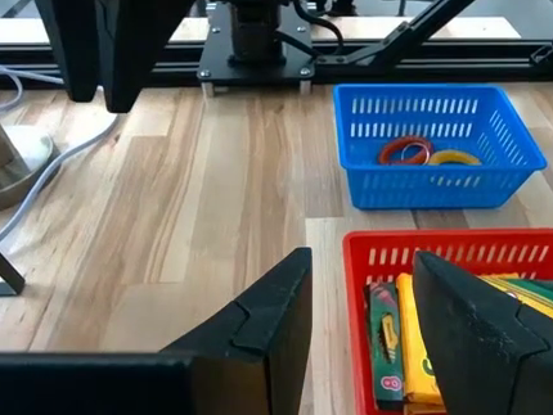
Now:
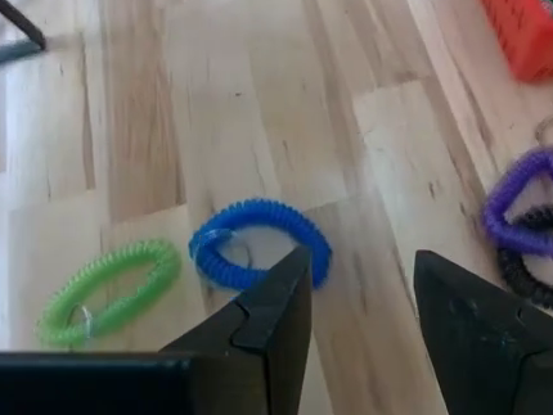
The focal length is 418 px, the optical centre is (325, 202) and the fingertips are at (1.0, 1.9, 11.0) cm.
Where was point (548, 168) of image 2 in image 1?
out of view
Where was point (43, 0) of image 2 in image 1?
[37, 255]
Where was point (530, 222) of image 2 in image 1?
out of view
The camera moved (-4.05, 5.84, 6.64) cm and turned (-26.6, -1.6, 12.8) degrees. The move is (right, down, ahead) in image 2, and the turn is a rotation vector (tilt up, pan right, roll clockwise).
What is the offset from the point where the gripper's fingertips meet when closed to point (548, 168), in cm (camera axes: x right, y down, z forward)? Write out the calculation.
Match in image 1: out of view, so can't triangulate
Estimated depth ≈ 17.7 cm
Right of the camera = (x - centre x) * depth / focal length = (548 - 325) * 17.7 / 418 = 9.4 cm
Down from the camera = (y - centre y) * depth / focal length = (168 - 202) * 17.7 / 418 = -1.4 cm
From the fingertips = (right, down, depth) - fingertips = (9.4, -1.4, 17.7) - (1.0, 1.9, 11.0) = (8.4, -3.3, 6.7) cm
Is that point where the fingertips would close? no
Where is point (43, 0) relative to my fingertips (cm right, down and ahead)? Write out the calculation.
Match in image 1: (37, 255)
Lens distortion: small
With the camera's turn undone = (37, 255) rotated by (26.6, 1.6, -12.8) degrees = (47, 121)
Parallax in y = 121 - 0 = 121 px
Pixels from centre = 121 - 202 = -81 px
Depth = (focal length * move down - pixels from centre * move ahead) / parallax = (418 * 5.84 - (-81) * 6.64) / 121 = (2441.12 - (-537.84)) / 121 = 2978.96 / 121 = 24.6 cm
Right of the camera ≈ -16.9 cm
Down from the camera ≈ -12.0 cm
From the fingertips = (right, down, depth) - fingertips = (-16.9, -12.0, 24.6) - (1.0, 1.9, 11.0) = (-17.9, -13.9, 13.6) cm
Is that point where the fingertips would close? no
